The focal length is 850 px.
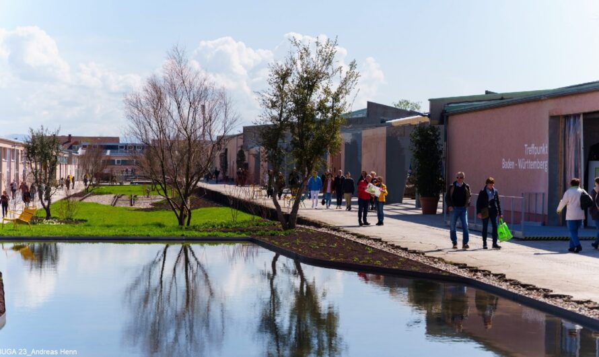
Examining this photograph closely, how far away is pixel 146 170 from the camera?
36156mm

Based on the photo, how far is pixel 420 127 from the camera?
112 feet

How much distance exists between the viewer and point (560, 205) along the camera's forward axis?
1938 centimetres

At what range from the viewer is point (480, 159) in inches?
1243

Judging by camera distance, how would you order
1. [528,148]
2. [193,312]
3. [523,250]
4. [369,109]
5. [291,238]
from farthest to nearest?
[369,109], [528,148], [291,238], [523,250], [193,312]

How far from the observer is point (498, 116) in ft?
98.6

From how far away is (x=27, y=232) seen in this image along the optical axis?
24422 mm

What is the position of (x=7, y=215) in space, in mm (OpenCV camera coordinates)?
(-12455, 1591, 36406)

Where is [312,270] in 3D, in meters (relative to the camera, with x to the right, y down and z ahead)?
(0.25, 1.77, 16.44)

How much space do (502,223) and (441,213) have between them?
14.1m

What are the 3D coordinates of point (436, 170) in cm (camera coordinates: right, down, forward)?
(542, -31, 3384)

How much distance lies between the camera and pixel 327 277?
15391 mm

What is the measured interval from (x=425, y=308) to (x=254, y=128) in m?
18.3

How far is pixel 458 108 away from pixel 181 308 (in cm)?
2379

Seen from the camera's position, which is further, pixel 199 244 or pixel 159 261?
pixel 199 244

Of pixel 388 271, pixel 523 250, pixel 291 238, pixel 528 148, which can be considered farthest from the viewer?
pixel 528 148

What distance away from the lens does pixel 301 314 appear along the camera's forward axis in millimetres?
11430

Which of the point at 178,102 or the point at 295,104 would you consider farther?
the point at 178,102

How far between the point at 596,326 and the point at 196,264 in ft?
30.0

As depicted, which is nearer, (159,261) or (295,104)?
(159,261)

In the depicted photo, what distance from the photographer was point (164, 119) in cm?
2906

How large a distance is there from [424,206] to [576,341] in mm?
23653

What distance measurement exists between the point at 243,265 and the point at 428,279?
13.4ft
